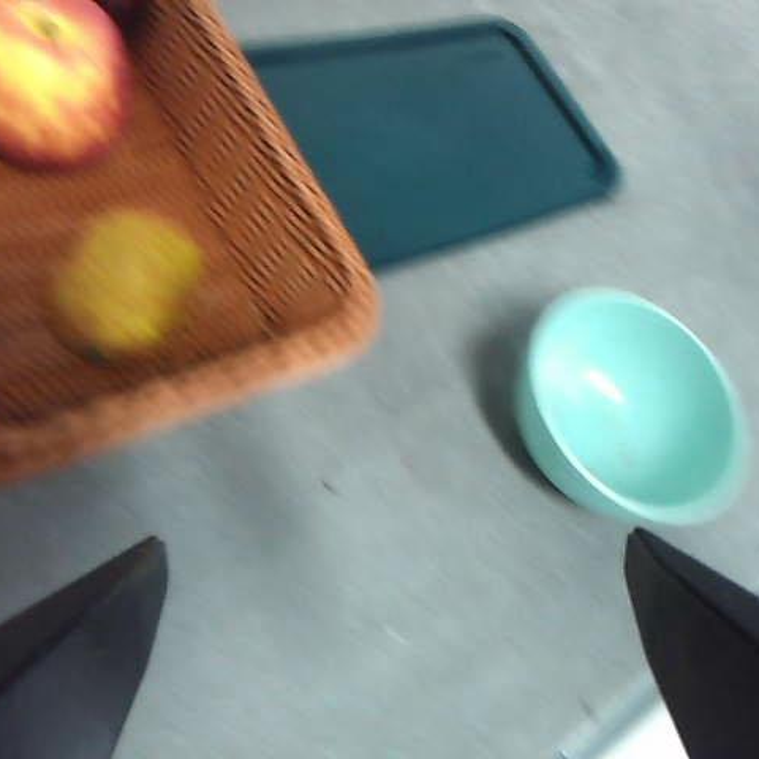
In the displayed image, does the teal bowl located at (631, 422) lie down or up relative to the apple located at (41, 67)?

down

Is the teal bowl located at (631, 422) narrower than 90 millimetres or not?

nope

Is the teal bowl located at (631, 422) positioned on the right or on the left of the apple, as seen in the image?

right

